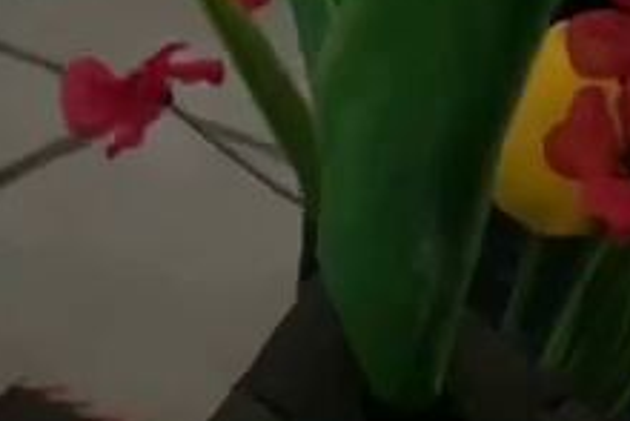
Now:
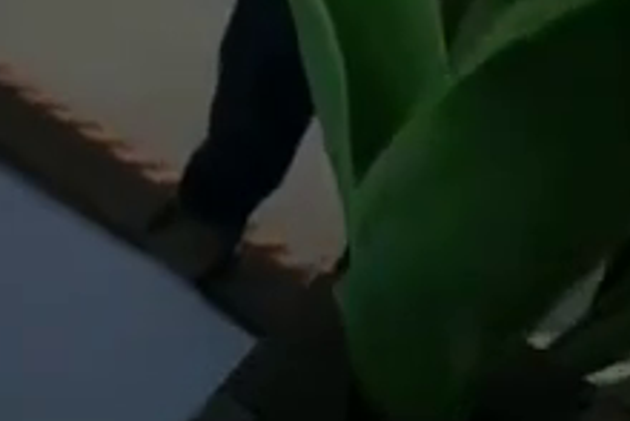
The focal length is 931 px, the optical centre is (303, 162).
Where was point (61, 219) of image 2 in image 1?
out of view
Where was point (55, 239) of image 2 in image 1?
out of view
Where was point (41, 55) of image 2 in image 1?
[118, 387]
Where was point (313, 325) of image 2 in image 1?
on the gripper
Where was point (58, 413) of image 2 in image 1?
out of view
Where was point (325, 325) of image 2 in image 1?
on the gripper
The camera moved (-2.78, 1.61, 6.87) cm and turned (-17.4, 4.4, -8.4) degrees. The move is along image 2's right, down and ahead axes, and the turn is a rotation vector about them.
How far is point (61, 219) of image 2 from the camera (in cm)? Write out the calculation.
Same point in image 1: out of view, so can't triangulate
Depth by eye ≈ 39.8 cm
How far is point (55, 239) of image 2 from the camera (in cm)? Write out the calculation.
Same point in image 1: out of view, so can't triangulate
Depth by eye ≈ 39.0 cm
